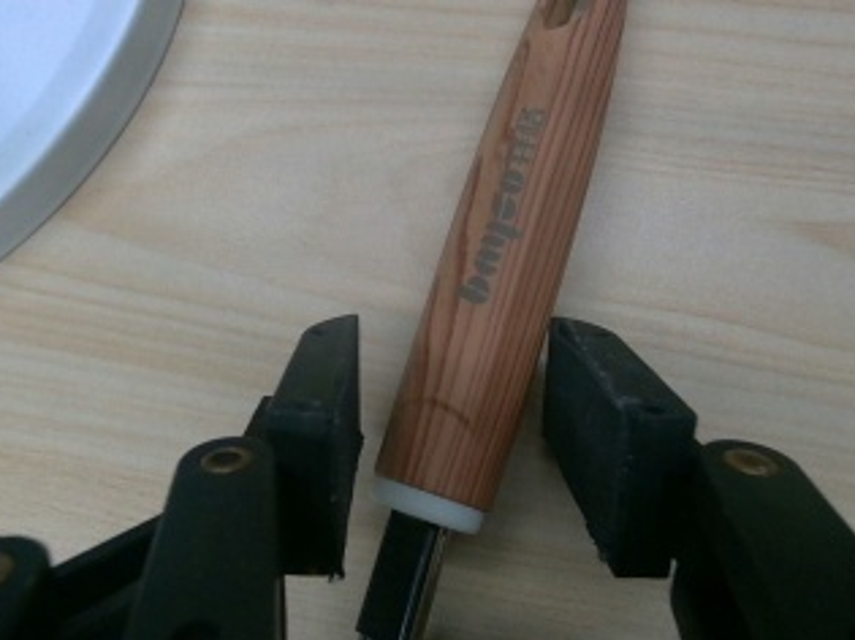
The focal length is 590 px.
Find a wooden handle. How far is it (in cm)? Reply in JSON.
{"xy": [449, 435], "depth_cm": 9.4}
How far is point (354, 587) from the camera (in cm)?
11.1
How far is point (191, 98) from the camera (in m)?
0.13
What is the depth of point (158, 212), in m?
0.13
